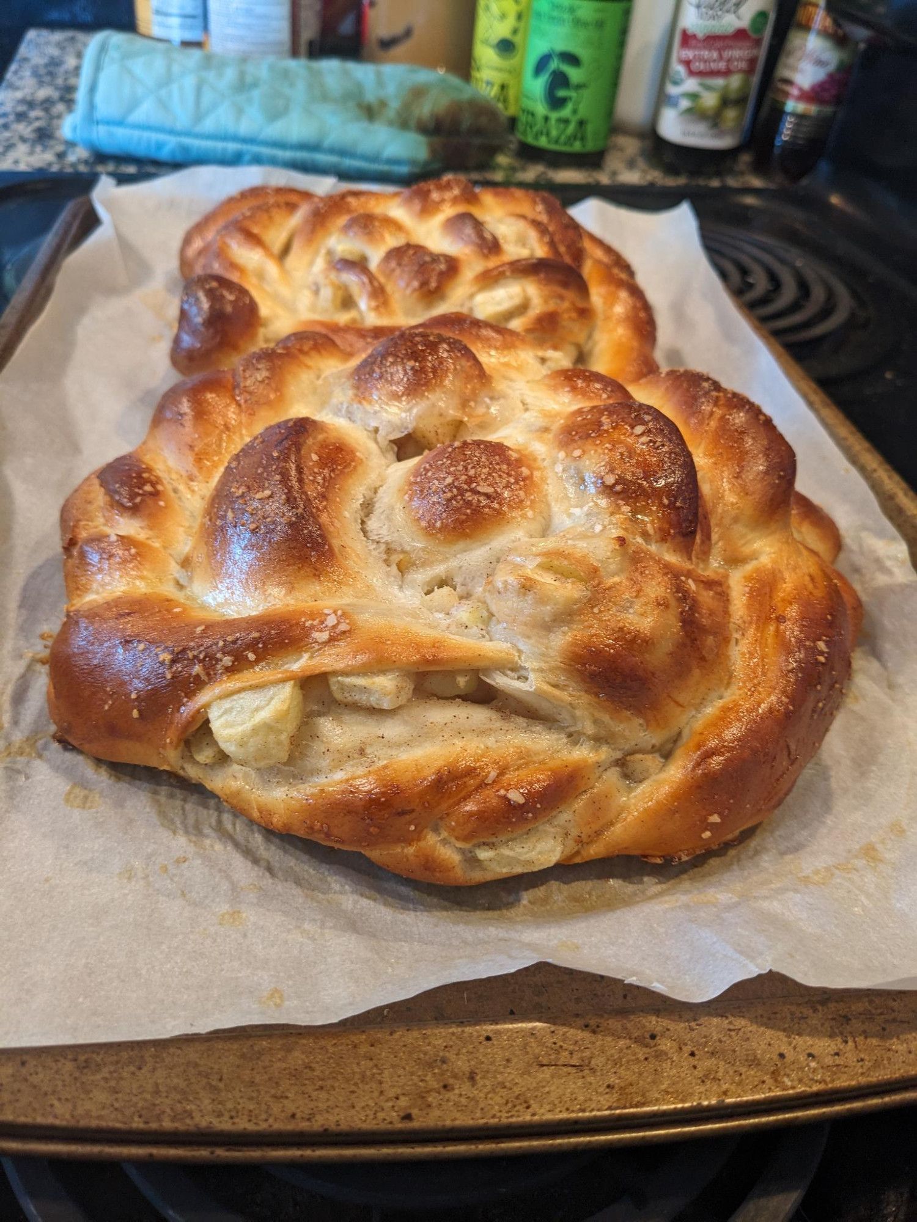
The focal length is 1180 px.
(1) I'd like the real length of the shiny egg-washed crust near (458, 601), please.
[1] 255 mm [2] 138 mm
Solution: 1
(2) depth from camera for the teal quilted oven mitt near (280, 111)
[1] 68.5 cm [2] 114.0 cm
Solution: 1
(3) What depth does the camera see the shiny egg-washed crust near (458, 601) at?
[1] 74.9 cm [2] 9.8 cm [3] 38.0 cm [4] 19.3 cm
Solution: 3
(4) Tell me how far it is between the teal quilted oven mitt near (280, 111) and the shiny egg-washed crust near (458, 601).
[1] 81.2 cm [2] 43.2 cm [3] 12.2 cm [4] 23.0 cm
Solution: 2
